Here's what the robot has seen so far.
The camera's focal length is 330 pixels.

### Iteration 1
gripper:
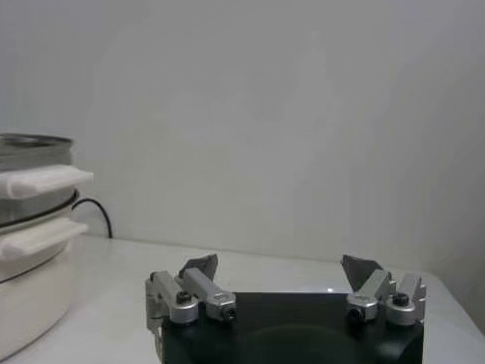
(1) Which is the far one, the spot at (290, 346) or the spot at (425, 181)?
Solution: The spot at (425, 181)

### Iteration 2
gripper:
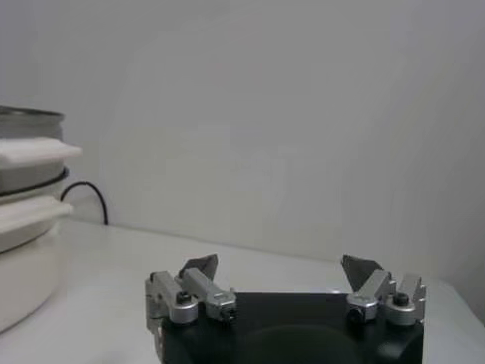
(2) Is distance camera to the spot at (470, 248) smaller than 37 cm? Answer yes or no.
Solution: No
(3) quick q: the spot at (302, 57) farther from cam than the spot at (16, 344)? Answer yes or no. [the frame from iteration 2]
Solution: Yes
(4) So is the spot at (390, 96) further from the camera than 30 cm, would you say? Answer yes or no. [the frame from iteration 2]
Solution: Yes
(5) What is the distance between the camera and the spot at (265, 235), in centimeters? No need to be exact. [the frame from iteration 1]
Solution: About 64 cm
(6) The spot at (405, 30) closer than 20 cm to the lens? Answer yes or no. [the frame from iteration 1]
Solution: No
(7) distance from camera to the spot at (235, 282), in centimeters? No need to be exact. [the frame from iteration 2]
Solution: About 48 cm
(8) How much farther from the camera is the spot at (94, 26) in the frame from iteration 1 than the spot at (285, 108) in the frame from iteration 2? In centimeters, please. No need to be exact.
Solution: 8 cm
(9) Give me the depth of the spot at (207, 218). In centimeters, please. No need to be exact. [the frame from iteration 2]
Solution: About 63 cm
